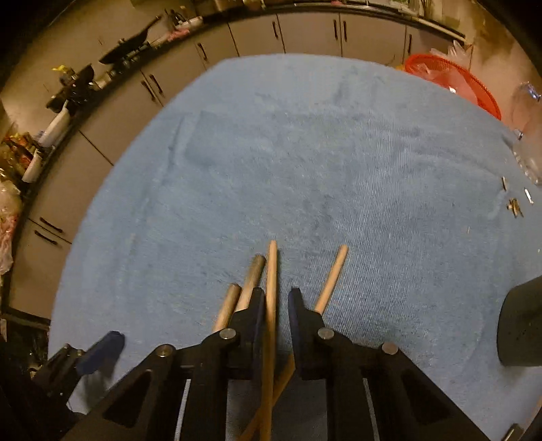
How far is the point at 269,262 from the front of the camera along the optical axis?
13.0 centimetres

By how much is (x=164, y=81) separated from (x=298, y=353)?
1.155 m

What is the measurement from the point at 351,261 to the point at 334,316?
0.036 meters

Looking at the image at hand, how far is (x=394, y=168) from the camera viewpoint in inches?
5.71

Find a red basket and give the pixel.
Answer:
[454, 77]

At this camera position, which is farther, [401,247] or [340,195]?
[340,195]

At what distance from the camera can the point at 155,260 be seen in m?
0.151

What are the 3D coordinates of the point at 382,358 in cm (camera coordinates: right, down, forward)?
(4.1, 4.5, 6.1)

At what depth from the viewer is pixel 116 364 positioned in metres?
0.121

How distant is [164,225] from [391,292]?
18.1 cm

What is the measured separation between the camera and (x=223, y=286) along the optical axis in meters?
0.134

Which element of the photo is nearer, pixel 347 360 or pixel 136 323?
pixel 347 360

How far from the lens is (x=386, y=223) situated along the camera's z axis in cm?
13.0

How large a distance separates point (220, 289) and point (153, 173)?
6.13 inches

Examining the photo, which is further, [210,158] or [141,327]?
[210,158]

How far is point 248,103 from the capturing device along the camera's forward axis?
0.211 meters

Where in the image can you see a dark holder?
(522, 326)

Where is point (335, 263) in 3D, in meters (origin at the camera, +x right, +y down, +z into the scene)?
(0.038, 0.015, 0.126)

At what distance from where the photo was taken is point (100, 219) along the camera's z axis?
188 mm
